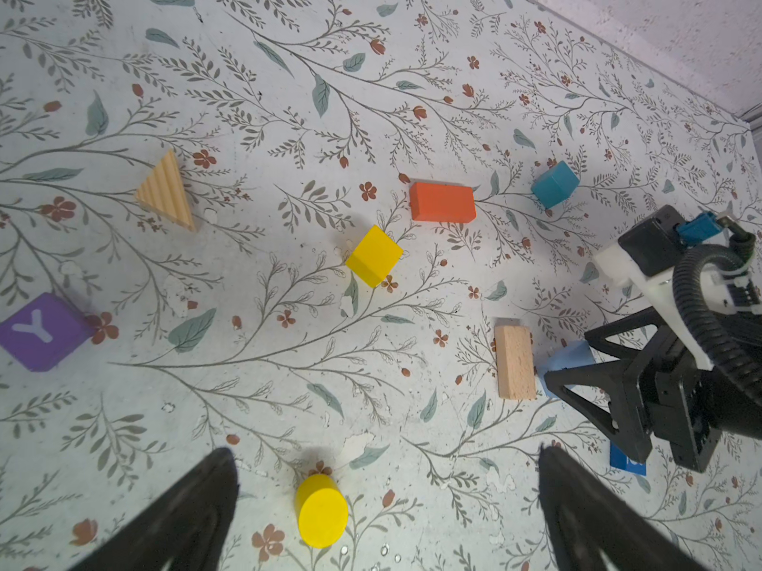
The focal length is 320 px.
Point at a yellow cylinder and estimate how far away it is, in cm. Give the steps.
Pixel: (320, 506)
Edges: (296, 515), (347, 506)
Size in the image = √((347 - 296)² + (515 - 506)²) = 52 px
Physical size ≈ 3.0 cm
Distance from the camera = focal length · physical size / size in the image = 320 · 3.0 / 52 = 18.5 cm
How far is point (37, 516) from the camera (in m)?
0.172
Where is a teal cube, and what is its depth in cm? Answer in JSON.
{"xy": [556, 185], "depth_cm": 33.5}
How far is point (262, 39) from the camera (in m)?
0.280
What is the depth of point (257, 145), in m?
0.259
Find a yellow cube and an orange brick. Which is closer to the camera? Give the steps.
Yellow cube: at (377, 252), depth ≈ 24.3 cm
Orange brick: at (441, 203), depth ≈ 29.2 cm
Depths: 24.3 < 29.2
Answer: yellow cube
